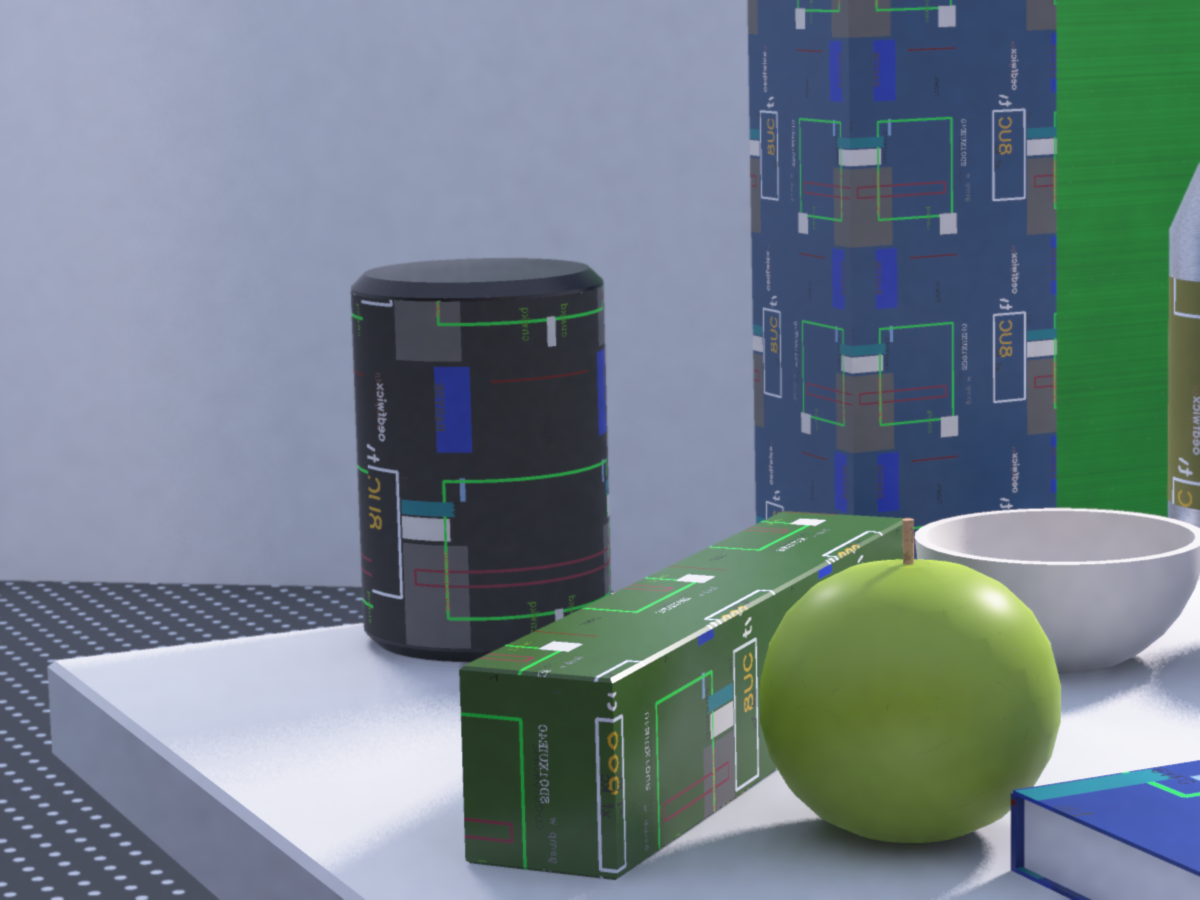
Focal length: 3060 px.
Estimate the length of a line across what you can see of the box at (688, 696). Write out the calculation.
Actual size ≈ 6.0 cm
Edge pixels: (634, 584), (736, 796)
Apparent size = √((736 - 634)² + (796 - 584)²) = 235 px
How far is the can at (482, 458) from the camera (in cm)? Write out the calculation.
Actual size ≈ 7.3 cm
Edge pixels: (357, 463), (607, 455)
Apparent size = √((607 - 357)² + (463 - 455)²) = 250 px
Depth = focal length × actual size / apparent size = 3060 × 7.3 / 250 = 89.4 cm
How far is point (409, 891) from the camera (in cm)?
66.9
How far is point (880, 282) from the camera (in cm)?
90.8
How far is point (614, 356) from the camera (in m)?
4.221
